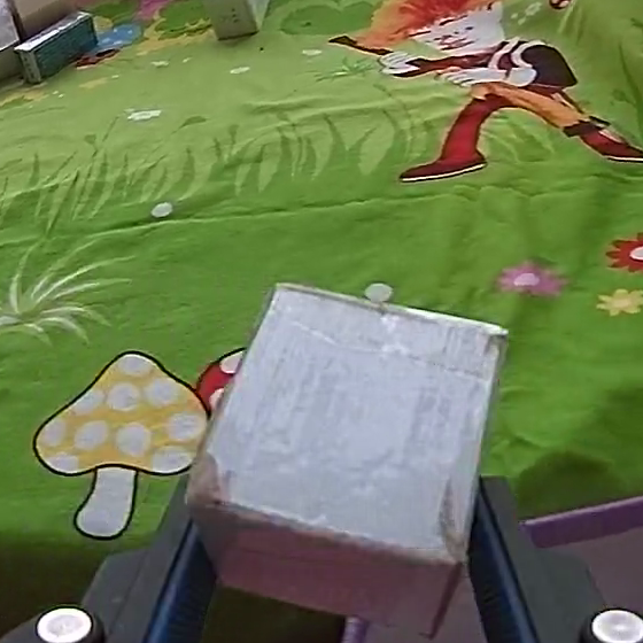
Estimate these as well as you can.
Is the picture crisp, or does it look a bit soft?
A bit soft and blurry

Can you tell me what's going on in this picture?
A gripper is holding a worn, whitish box above a bright green cloth printed with mushrooms, flowers and a cartoon character, with a few other boxes farther back.

the grey box at (x=353, y=456), width
Roughly is fine. Tell me briefly.
That'd be about 4 centimeters.

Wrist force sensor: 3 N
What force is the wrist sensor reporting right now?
3 N

Tell me the distance from the viewpoint to the grey box at (x=353, y=456). Roughly is fine. Tell me briefly.
The depth is 9 centimeters.

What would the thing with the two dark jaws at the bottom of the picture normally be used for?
Grasping and holding objects

